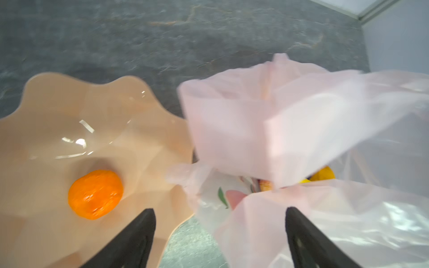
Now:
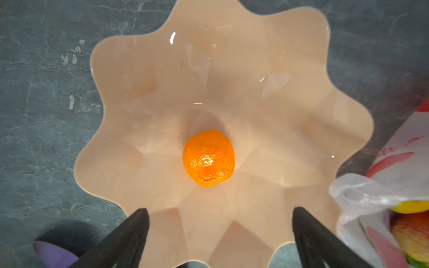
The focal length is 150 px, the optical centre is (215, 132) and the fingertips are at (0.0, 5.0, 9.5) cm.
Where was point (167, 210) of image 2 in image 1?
[66, 257]
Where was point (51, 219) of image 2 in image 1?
out of view
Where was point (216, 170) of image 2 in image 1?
[101, 200]
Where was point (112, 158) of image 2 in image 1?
out of view
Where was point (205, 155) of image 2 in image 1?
[85, 193]
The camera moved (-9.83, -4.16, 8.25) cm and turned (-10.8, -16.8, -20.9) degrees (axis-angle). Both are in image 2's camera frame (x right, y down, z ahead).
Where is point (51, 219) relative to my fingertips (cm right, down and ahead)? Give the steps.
Same point in image 1: out of view, so can't triangulate
Depth by eye: about 20.0 cm
Right of the camera: about -21.9 cm
Down from the camera: about 11.0 cm
From the fingertips = (right, down, depth) - fingertips = (-21.9, 11.0, 20.0) - (0.0, 5.0, 9.5) = (-21.9, 6.0, 10.5) cm
Between the fingers? no
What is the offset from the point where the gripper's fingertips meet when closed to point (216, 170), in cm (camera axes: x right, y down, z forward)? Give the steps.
Same point in image 1: (101, 200)
Lens distortion: small
With the camera's turn undone = (101, 200) rotated by (10.8, 16.8, 20.9) degrees = (153, 132)
Shift in x = 153 - 216 = -63 px
Pixels from centre = 153 - 215 = -62 px
Depth = (focal length * move right - pixels from centre * move ahead) / shift = (150 * (-9.83) - (-62) * 8.25) / (-63) = (-1474.5 - (-511.5)) / (-63) = -963 / (-63) = 15.3 cm
Right of the camera: about 0.2 cm
Down from the camera: about 3.7 cm
From the fingertips = (right, down, depth) - fingertips = (0.2, 3.7, 15.3) - (0.0, 5.0, 9.5) = (0.2, -1.3, 5.8) cm
Between the fingers? no
